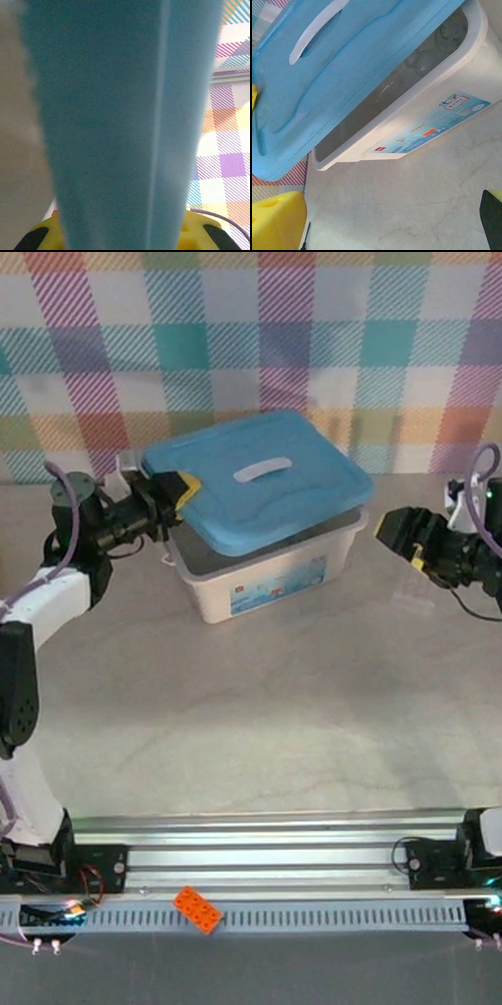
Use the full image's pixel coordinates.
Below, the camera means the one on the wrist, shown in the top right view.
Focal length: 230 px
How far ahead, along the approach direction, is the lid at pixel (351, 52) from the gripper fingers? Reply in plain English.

Counting only the direction the gripper points, the lid at pixel (351, 52) is ahead of the jaw tips by 0.158 meters.

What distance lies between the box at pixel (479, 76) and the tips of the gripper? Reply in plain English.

Measured at the fingertips, my distance to the box at pixel (479, 76) is 0.201 meters.

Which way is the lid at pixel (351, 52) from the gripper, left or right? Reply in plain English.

In this image, the lid at pixel (351, 52) sits on the gripper's left.

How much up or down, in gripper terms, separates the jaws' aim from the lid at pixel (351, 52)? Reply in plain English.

From the hand camera's perspective, the lid at pixel (351, 52) is offset from the gripper centerline by 0.031 meters up.

